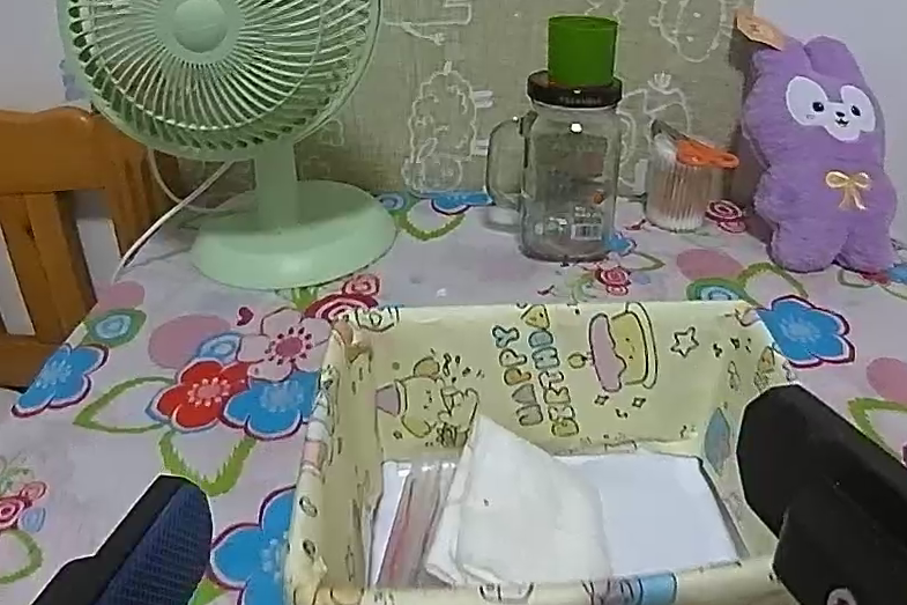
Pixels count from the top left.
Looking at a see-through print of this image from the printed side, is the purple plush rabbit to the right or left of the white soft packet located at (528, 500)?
right
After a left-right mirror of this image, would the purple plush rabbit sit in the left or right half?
left
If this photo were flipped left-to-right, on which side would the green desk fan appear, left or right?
right
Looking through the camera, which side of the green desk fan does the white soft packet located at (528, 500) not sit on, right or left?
left
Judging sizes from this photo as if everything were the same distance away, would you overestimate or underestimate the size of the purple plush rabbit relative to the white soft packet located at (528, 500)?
underestimate
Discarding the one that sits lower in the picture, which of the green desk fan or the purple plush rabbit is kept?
the green desk fan
